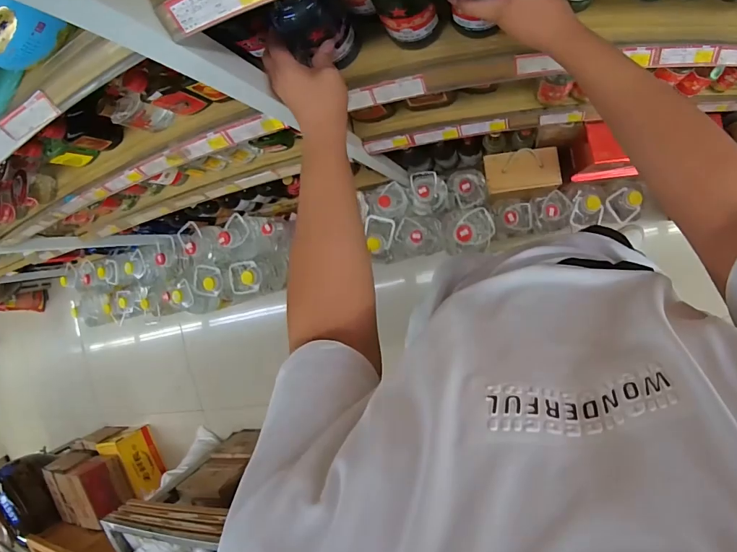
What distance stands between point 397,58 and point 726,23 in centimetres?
46.9

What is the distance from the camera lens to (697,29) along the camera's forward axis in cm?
40.3

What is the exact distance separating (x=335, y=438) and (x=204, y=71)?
0.337 m

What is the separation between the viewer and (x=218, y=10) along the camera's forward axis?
279mm

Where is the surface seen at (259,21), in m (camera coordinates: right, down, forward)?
(-0.138, -0.280, 0.432)

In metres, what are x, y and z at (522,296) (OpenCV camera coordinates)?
(0.130, 0.017, 0.360)

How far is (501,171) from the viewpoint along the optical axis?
1.067m

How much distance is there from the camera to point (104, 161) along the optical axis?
0.661 metres

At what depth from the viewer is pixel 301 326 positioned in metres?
0.442

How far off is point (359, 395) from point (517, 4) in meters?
0.379

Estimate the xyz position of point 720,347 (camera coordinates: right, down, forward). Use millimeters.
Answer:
(205, 44, 200)

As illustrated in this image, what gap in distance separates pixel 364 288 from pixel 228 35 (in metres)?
0.348

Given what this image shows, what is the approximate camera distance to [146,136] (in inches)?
25.12

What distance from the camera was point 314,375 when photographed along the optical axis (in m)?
0.352

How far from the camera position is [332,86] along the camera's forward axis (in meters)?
0.442

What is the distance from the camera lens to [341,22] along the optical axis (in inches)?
17.66
